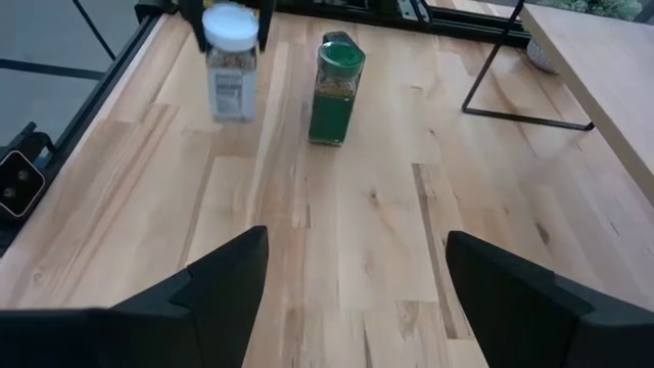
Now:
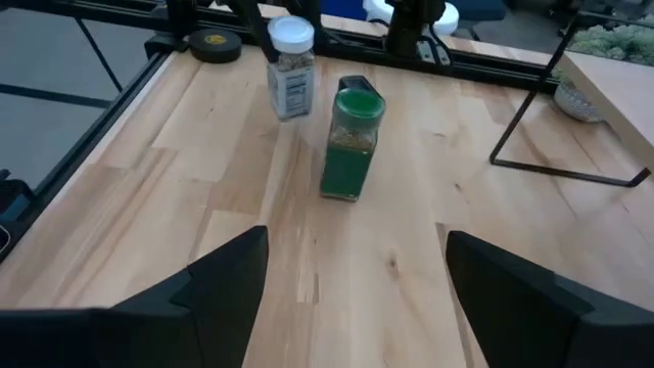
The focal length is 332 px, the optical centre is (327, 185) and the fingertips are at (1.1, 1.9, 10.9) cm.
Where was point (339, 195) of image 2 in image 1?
[326, 141]
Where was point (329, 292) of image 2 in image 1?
[319, 219]
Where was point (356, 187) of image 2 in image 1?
[340, 133]
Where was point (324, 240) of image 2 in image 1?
[313, 179]
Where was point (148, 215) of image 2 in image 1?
[159, 162]
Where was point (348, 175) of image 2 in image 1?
[333, 122]
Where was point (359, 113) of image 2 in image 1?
[341, 62]
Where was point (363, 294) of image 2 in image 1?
[348, 221]
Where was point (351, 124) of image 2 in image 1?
[333, 73]
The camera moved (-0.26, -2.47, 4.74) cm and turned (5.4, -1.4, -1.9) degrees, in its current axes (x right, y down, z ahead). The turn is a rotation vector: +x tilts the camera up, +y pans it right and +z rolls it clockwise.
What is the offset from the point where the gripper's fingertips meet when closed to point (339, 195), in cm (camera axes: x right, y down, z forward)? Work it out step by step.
Match in image 1: (326, 141)
Lens distortion: small
Corrected for the turn = (326, 141) rotated by (-5.4, 1.4, 1.9) degrees = (335, 173)
Parallax in y = 173 − 195 = -22 px
Pixels from centre = 173 − 185 = -12 px
Depth = (focal length × move down − pixels from centre × move ahead) ÷ parallax = (332 × (-2.47) − (-12) × 4.74) ÷ (-22) = (-820.04 − (-56.88)) ÷ (-22) = -763.16 ÷ (-22) = 34.7 cm
Right of the camera = (x − centre x) × depth ÷ focal length = (339 − 327) × 34.7 ÷ 332 = 1.3 cm
Down from the camera = (y − centre y) × depth ÷ focal length = (195 − 185) × 34.7 ÷ 332 = 1.0 cm
From the fingertips = (right, down, depth) − fingertips = (1.3, 1.0, 34.7) − (1.1, 1.9, 10.9) = (0.2, -0.9, 23.8) cm
If I closed now, would that point be between the fingertips? no
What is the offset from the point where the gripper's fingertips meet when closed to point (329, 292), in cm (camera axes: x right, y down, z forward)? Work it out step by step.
Match in image 1: (319, 219)
Lens distortion: small
Corrected for the turn = (319, 219) rotated by (-5.4, 1.4, 1.9) degrees = (325, 251)
Parallax in y = 251 − 292 = -41 px
Pixels from centre = 251 − 185 = 66 px
Depth = (focal length × move down − pixels from centre × move ahead) ÷ parallax = (332 × (-2.47) − 66 × 4.74) ÷ (-41) = (-820.04 − 312.84) ÷ (-41) = -1132.88 ÷ (-41) = 27.6 cm
Right of the camera = (x − centre x) × depth ÷ focal length = (329 − 327) × 27.6 ÷ 332 = 0.2 cm
Down from the camera = (y − centre y) × depth ÷ focal length = (292 − 185) × 27.6 ÷ 332 = 8.9 cm
From the fingertips = (right, down, depth) − fingertips = (0.2, 8.9, 27.6) − (1.1, 1.9, 10.9) = (-0.9, 7.0, 16.7) cm
If I closed now, would that point be between the fingertips? no
